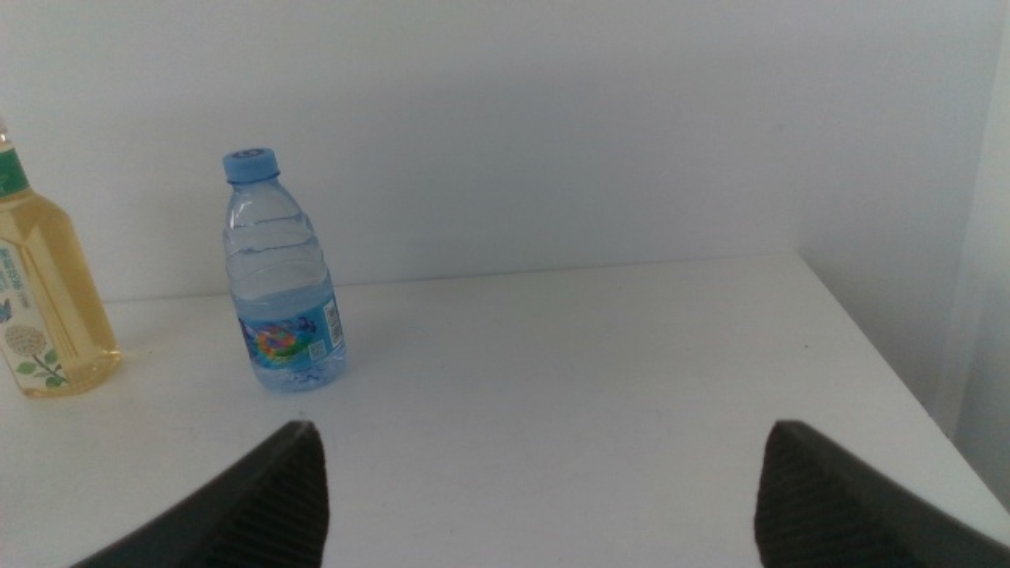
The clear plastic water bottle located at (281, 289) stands 161 mm high.
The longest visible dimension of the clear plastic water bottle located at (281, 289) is 167 mm.
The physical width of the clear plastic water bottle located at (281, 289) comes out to 63 mm.
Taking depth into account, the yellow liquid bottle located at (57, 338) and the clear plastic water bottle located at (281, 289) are 179 mm apart.
